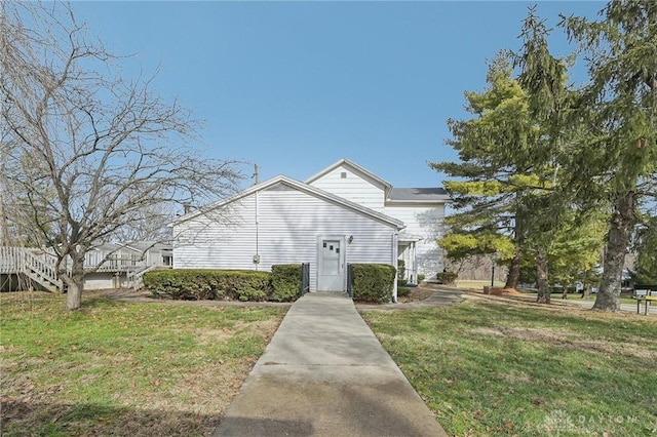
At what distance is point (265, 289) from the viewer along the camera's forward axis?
38.3 feet

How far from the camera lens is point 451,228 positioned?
19719 millimetres

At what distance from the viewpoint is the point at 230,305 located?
416 inches

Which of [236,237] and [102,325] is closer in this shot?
[102,325]

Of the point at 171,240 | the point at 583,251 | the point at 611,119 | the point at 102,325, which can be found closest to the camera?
the point at 102,325

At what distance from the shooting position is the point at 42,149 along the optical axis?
5727mm

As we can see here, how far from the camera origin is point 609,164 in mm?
8461

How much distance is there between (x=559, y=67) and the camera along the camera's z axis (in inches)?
365

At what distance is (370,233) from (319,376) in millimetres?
9124

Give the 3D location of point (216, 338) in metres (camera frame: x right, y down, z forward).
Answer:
(-2.07, 2.20, 6.33)

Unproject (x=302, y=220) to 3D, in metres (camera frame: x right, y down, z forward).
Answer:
(-1.03, 0.06, 13.52)

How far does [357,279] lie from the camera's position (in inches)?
453

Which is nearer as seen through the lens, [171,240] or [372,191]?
[171,240]

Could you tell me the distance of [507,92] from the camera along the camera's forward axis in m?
16.5

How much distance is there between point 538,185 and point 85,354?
17213mm

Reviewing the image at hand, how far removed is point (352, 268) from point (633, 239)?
31.8 ft

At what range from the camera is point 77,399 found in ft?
11.6

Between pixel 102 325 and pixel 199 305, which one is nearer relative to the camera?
pixel 102 325

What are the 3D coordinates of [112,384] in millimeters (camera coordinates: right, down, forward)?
(-2495, 1914, 3973)

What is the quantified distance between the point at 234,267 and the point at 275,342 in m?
8.32

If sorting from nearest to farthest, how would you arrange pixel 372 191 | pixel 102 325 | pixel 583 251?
pixel 102 325, pixel 583 251, pixel 372 191

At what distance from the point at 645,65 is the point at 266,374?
10907 millimetres

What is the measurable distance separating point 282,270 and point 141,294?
20.7 ft
